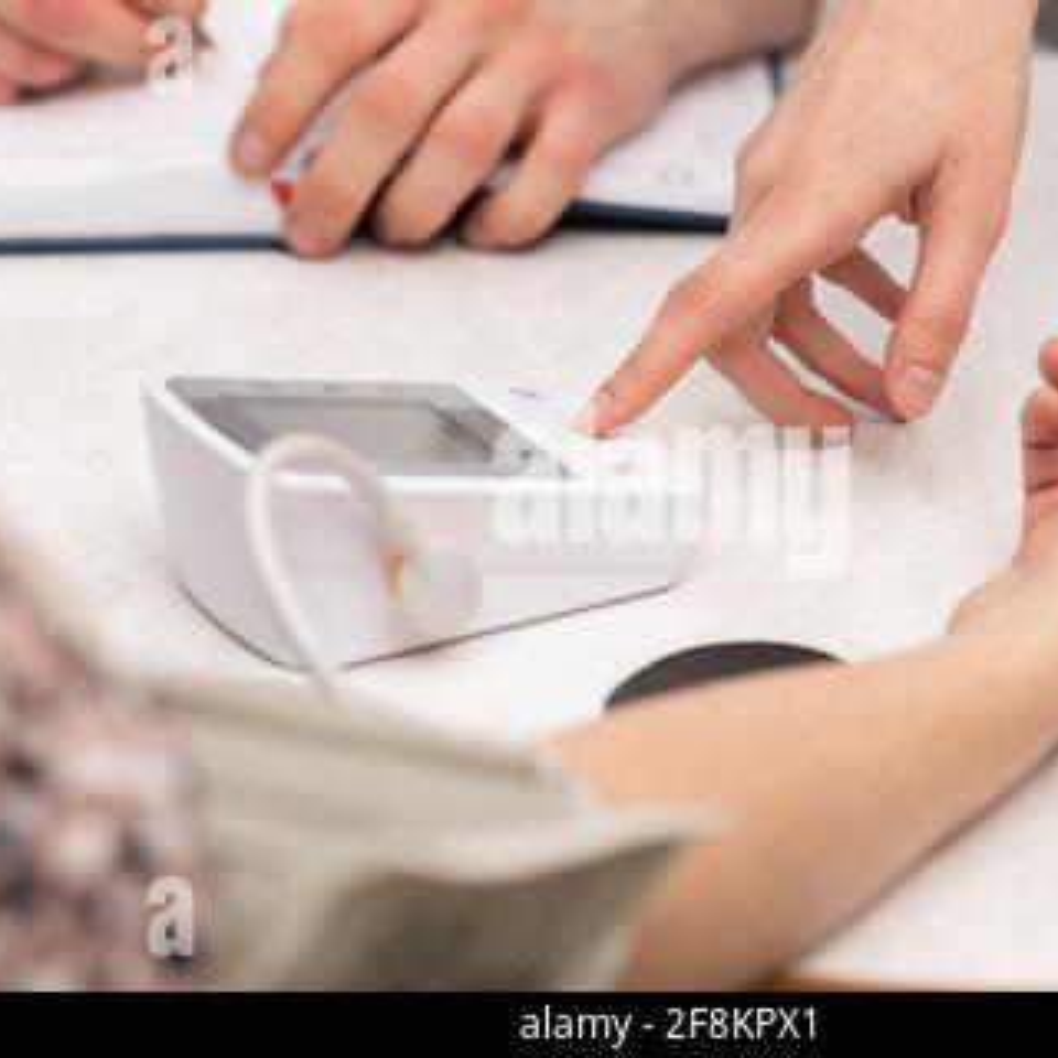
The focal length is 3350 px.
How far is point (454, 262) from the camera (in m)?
1.16
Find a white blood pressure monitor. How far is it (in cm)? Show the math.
Location: (438, 484)
Endpoints: (160, 497), (695, 517)
Span in pixels = √((695 − 160)² + (517 − 497)²) = 535 px
Real span ≈ 14.6 cm
Depth = focal length × real span ÷ span in pixels = 3350 × 14.6 ÷ 535 = 91.4 cm
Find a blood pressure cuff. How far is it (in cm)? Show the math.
Location: (405, 851)
Endpoints: (206, 805), (636, 910)
Span in pixels = √((636 − 206)² + (910 − 805)²) = 443 px
Real span ≈ 9.5 cm
Depth = focal length × real span ÷ span in pixels = 3350 × 9.5 ÷ 443 = 71.8 cm
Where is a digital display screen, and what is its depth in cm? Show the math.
Location: (375, 424)
Endpoints: (173, 388), (567, 471)
Span in pixels = √((567 − 173)² + (471 − 388)²) = 403 px
Real span ≈ 11.2 cm
Depth = focal length × real span ÷ span in pixels = 3350 × 11.2 ÷ 403 = 93.1 cm
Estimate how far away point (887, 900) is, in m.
0.82
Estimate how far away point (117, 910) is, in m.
0.68
